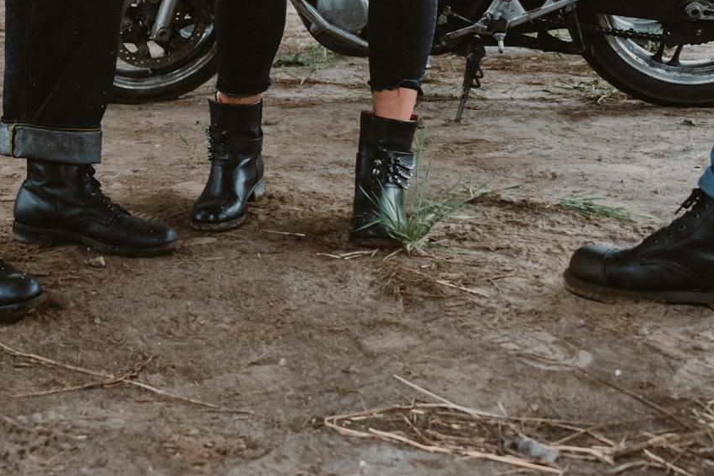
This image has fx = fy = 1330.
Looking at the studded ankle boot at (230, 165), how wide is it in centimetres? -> 11
